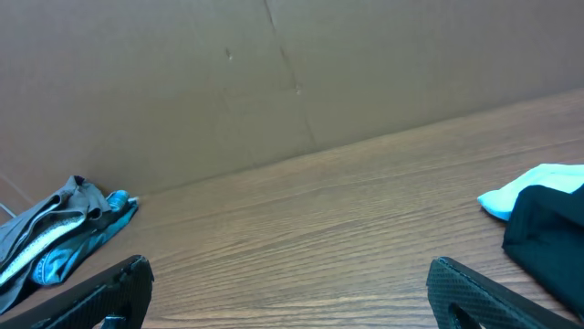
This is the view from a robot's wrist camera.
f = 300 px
1. If we only count the gripper's forward direction, how far is the black shirt located at x=552, y=232 from the fingertips? Measure in inches. Answer in JSON.
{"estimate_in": 5.7}
2. To center the gripper on the black shirt located at x=552, y=232, go left or right? Answer in JSON.
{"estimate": "right"}
